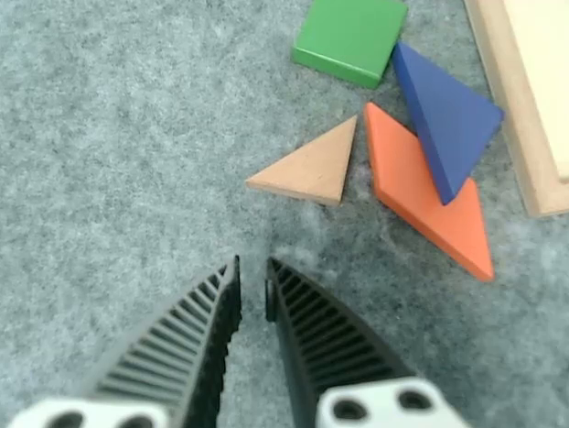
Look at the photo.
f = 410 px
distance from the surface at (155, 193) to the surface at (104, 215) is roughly 2.1cm
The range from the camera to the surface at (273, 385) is 14.1cm.
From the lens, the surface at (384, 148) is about 14.8cm away.
